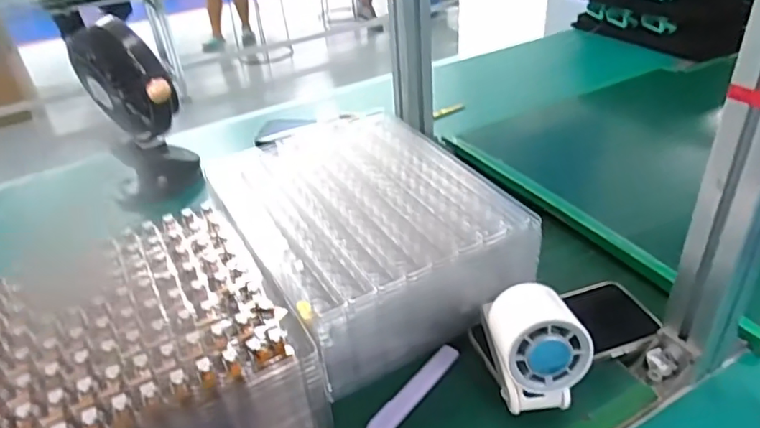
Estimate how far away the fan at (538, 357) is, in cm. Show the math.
Endpoints: (504, 290), (568, 408)
Real size ≈ 10.1 cm
Size in the image = √((568 - 504)² + (408 - 290)²) = 134 px
Focal length ≈ 560 px
Depth = focal length · real size / size in the image = 560 · 10.1 / 134 = 42.2 cm
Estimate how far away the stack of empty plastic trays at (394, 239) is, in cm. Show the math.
Endpoints: (321, 123), (450, 340)
Real size ≈ 26.0 cm
Size in the image = √((450 - 321)² + (340 - 123)²) = 252 px
Depth = focal length · real size / size in the image = 560 · 26.0 / 252 = 57.8 cm
